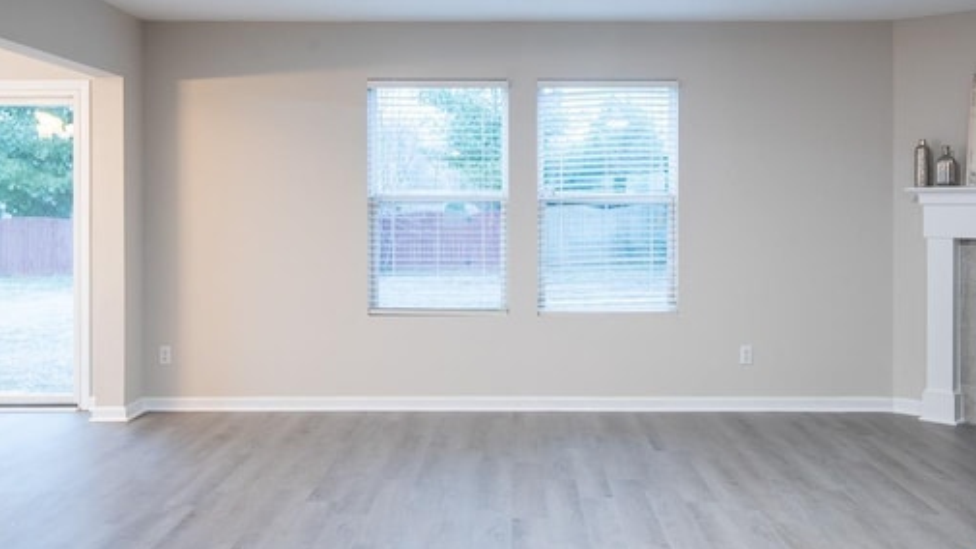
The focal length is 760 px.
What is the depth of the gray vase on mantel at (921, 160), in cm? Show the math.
Edges: (922, 139), (922, 187)
Physical span ≈ 31.1 cm
Apparent span = 187 - 139 = 48 px
Depth = focal length * physical span / apparent span = 760 * 31.1 / 48 = 492.4 cm
